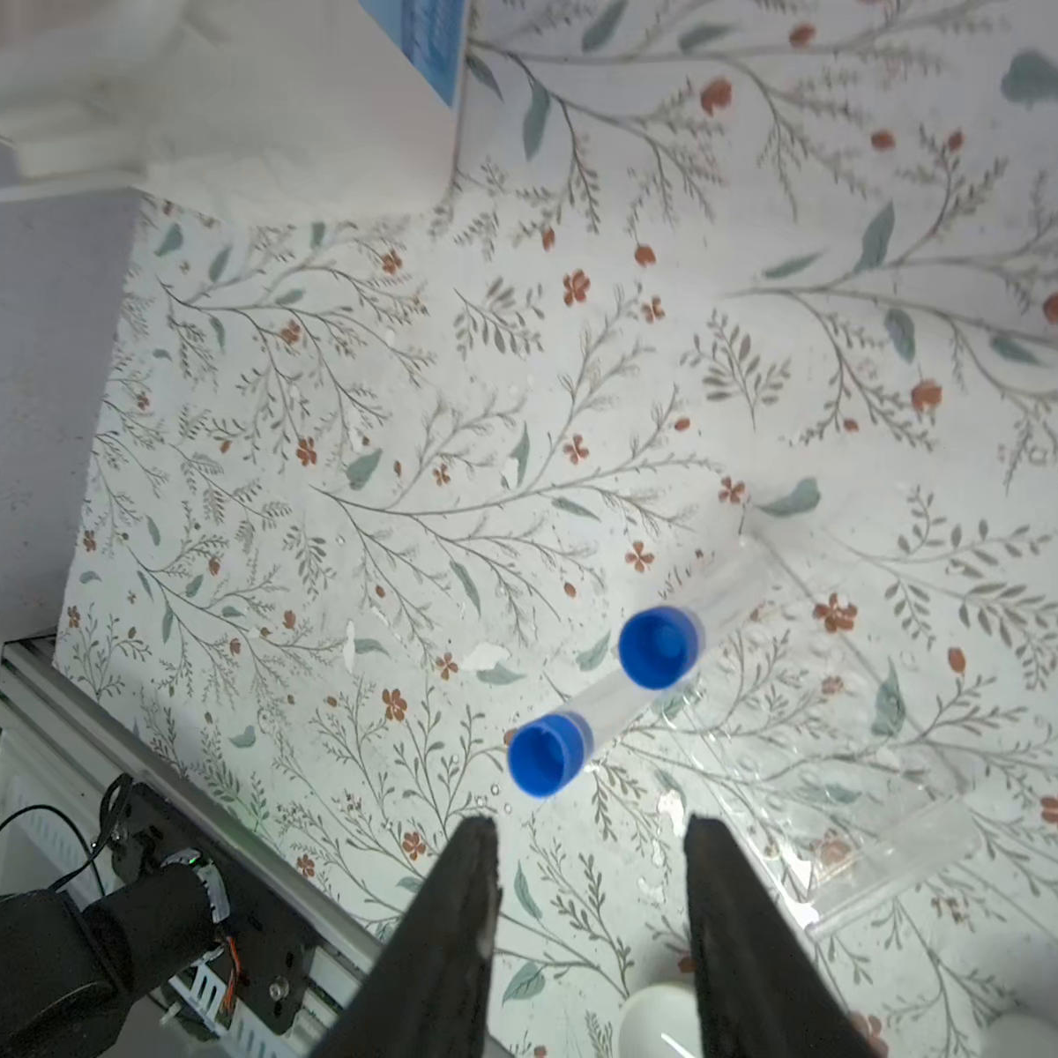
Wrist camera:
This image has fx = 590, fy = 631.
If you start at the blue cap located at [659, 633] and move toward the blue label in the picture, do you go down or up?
up
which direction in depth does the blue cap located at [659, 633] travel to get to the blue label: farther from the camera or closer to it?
farther
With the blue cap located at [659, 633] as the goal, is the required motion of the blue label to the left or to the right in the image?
right
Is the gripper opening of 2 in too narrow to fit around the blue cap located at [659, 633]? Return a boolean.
false
